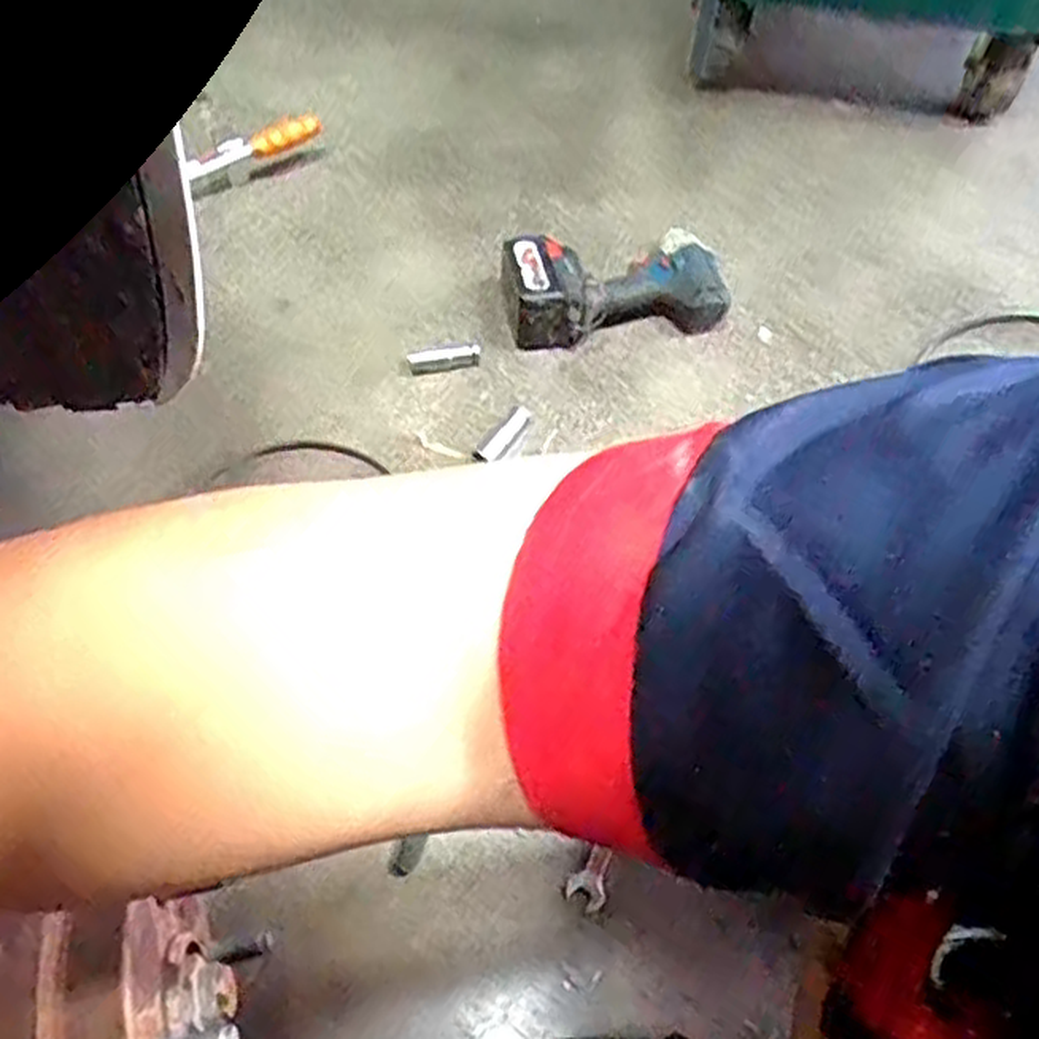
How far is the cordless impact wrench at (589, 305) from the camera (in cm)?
102.5
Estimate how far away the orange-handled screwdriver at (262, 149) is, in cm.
114.4
